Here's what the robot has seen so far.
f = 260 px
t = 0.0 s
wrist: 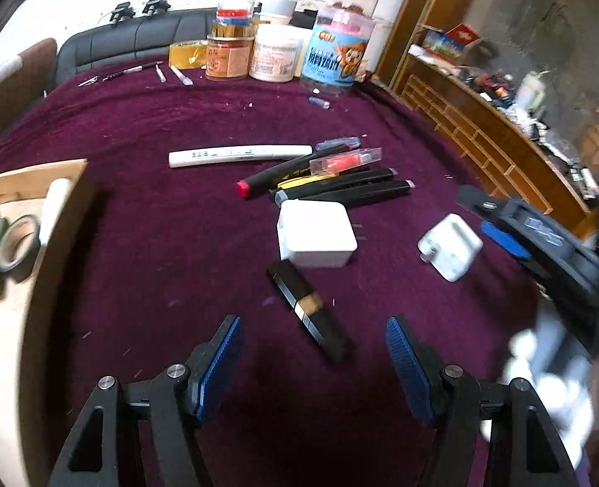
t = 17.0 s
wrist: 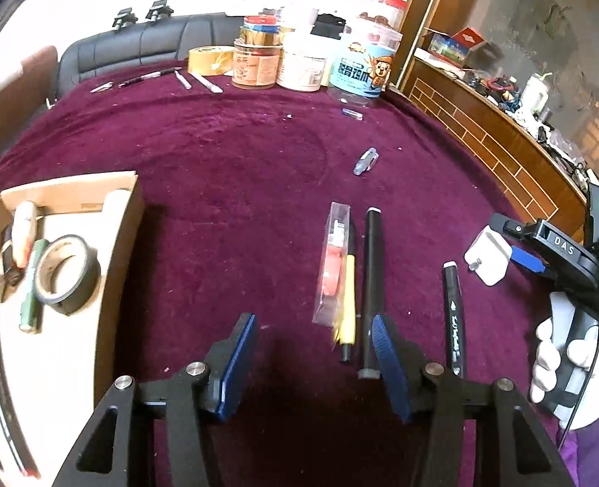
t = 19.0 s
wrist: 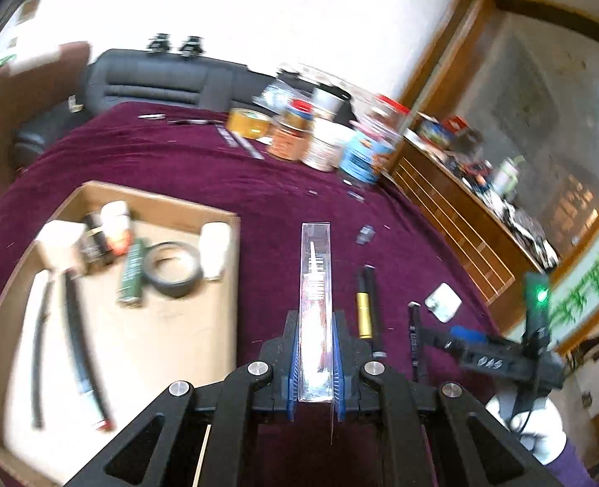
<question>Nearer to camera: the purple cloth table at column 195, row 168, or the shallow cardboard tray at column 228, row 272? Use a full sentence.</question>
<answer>Looking at the purple cloth table at column 195, row 168 and the shallow cardboard tray at column 228, row 272, what sits nearer the lens is the shallow cardboard tray.</answer>
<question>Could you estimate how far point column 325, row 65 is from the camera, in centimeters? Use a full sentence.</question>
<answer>The camera sees point column 325, row 65 at a depth of 144.4 cm.</answer>
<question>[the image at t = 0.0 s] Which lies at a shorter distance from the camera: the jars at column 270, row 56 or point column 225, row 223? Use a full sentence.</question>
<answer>The nearer to the camera, of the jars at column 270, row 56 and point column 225, row 223, is point column 225, row 223.</answer>
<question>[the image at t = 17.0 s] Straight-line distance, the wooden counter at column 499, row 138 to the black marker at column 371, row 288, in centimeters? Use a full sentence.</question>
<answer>The wooden counter at column 499, row 138 and the black marker at column 371, row 288 are 95.3 cm apart.</answer>
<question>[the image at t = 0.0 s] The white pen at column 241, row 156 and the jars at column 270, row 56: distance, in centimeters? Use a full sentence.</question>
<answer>The Euclidean distance from the white pen at column 241, row 156 to the jars at column 270, row 56 measures 26.5 cm.</answer>
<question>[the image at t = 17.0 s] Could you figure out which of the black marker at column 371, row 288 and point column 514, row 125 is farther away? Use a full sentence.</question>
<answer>Looking at the black marker at column 371, row 288 and point column 514, row 125, the one further back is point column 514, row 125.</answer>
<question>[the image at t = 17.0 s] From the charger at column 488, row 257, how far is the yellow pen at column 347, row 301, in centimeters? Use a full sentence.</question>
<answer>Going straight from the charger at column 488, row 257 to the yellow pen at column 347, row 301 covers 15.8 cm.</answer>
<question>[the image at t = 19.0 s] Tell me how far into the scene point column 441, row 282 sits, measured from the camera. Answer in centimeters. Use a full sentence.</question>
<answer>Point column 441, row 282 lies at roughly 43.5 cm from the camera.</answer>
